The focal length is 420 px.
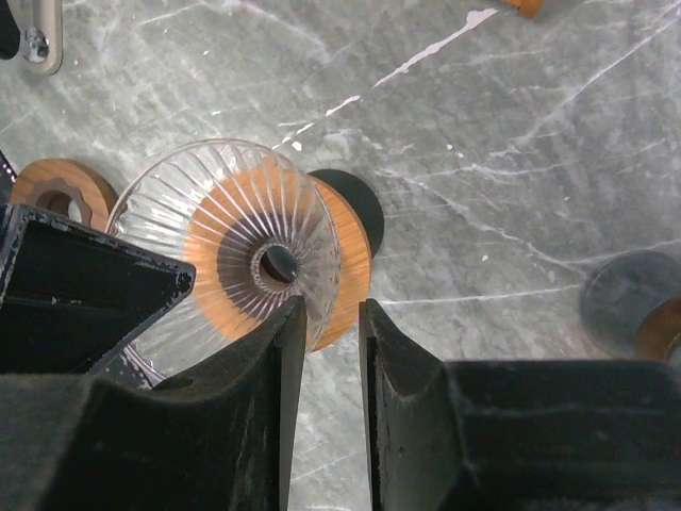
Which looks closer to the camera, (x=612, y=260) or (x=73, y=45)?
(x=612, y=260)

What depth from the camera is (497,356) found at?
358mm

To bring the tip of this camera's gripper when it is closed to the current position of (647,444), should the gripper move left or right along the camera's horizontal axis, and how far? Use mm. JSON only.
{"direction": "right", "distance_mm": 25}

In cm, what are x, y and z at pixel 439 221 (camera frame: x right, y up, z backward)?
(7.4, 2.5, -33.9)

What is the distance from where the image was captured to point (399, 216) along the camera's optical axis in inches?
13.51

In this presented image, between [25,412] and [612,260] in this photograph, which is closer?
[25,412]

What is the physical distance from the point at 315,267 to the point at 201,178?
71mm

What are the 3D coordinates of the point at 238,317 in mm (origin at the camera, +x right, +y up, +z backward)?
(-58, -34, -221)

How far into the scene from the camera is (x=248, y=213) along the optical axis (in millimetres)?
209

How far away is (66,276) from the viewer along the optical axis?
128 millimetres

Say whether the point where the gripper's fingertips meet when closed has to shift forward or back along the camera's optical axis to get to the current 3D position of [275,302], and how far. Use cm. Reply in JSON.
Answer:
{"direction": "forward", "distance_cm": 6.9}

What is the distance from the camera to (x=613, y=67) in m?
0.293

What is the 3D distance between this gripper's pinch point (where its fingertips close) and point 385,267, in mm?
209

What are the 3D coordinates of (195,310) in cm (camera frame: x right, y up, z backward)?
(-8.0, -3.0, -21.9)

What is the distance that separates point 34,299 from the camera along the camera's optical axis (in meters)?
0.121

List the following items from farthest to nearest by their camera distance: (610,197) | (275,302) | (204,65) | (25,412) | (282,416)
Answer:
1. (204,65)
2. (610,197)
3. (275,302)
4. (282,416)
5. (25,412)

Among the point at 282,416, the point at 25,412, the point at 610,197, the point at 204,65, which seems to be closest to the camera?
the point at 25,412

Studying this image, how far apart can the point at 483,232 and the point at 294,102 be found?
0.184 meters

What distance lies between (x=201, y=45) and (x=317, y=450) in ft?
1.251

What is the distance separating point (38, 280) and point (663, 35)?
1.249 ft

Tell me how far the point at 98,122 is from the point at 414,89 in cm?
27.7

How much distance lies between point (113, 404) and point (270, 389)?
55mm

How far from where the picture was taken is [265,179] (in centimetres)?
20.2

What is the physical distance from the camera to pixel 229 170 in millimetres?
202

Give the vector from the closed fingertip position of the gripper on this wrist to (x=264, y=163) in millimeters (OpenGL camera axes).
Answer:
(-37, 59, -50)

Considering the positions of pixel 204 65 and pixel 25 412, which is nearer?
pixel 25 412

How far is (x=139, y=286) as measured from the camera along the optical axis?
151 mm
